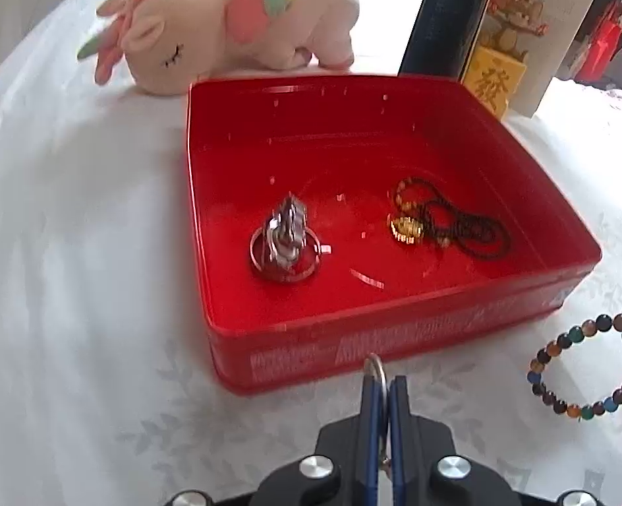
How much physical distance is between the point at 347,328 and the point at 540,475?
15.3 cm

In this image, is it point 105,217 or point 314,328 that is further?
point 105,217

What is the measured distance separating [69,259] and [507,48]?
49.4 centimetres

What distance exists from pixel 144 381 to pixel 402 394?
0.543ft

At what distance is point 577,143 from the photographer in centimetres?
46.3

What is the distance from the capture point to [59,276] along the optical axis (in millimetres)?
250

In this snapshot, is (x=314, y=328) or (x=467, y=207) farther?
(x=467, y=207)

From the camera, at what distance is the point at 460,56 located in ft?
1.228

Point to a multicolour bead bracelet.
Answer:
(586, 377)

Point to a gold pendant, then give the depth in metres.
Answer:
(447, 225), 0.313 metres

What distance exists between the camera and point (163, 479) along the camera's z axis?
177mm

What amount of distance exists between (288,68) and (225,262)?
0.293 metres

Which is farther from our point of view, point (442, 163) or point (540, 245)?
point (442, 163)

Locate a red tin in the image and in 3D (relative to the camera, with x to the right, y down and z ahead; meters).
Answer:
(400,336), at (0.047, 0.044, 0.206)

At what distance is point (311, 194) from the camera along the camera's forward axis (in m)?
0.320

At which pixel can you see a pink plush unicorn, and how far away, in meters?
(236,23), 0.343 meters

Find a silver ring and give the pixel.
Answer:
[373, 369]

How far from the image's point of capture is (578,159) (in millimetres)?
430

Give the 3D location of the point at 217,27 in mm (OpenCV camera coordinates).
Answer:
(-100, -220, 347)

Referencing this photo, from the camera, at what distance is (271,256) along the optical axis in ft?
0.832

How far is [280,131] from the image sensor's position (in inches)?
13.96

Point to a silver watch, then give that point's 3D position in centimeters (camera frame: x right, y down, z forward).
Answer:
[286, 245], at (-1.6, -0.5, 25.9)

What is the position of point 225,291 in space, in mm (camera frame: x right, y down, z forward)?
(-55, 23, 254)
